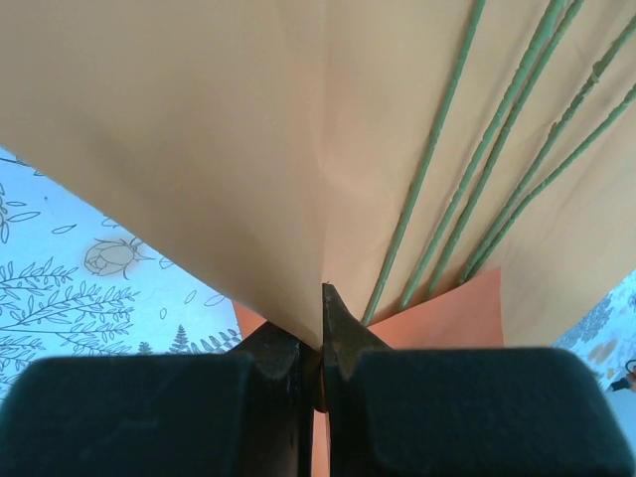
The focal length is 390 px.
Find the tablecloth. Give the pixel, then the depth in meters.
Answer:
(79, 288), 0.168 meters

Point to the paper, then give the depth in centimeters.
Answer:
(199, 149), 12.6 centimeters

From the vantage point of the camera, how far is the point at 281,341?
88 millimetres

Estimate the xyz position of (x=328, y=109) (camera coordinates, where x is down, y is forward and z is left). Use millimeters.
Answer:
(-62, 185, -7)

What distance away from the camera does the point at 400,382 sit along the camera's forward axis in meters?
0.03

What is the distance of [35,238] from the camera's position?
152 millimetres

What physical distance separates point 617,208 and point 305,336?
1.354 feet

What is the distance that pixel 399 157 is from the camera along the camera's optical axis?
22.0 centimetres

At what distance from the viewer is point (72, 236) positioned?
0.518ft

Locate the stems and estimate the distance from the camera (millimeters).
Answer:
(418,179), 230 millimeters

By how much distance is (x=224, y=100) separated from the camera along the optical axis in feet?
0.41

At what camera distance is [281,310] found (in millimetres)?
109

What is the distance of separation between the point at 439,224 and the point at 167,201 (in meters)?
0.19

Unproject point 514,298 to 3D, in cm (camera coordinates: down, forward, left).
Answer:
(5.4, 35.1, -18.2)

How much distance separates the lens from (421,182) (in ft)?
0.76

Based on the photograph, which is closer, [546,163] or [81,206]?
[81,206]

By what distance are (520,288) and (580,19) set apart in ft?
0.70

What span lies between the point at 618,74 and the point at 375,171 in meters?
0.22

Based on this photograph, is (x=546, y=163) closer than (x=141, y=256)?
No

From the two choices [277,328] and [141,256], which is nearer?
[277,328]
